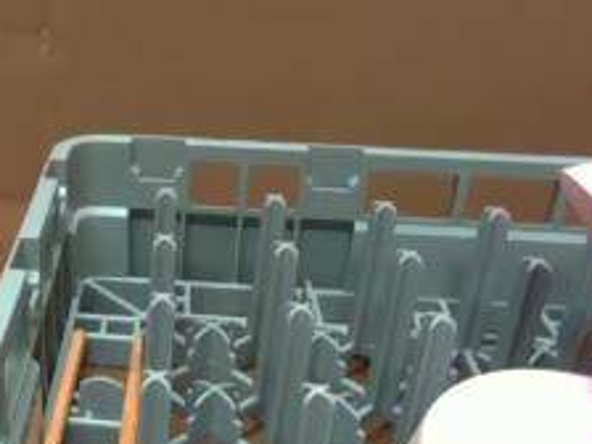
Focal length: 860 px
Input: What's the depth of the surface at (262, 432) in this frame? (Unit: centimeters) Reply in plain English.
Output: The distance from the camera to the surface at (262, 432) is 40.5 centimeters.
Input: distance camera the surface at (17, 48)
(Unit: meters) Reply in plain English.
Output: The z-distance from the camera to the surface at (17, 48) is 0.576 meters.
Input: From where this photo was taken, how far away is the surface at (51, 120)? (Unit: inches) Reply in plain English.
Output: From the lens, the surface at (51, 120) is about 23.6 inches away.
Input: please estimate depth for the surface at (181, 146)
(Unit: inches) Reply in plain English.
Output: The estimated depth of the surface at (181, 146) from the camera is 18.5 inches.
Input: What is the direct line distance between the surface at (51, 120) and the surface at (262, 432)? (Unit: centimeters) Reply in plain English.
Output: Going straight from the surface at (51, 120) to the surface at (262, 432) covers 30.3 centimeters.
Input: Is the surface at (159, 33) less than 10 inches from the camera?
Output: No
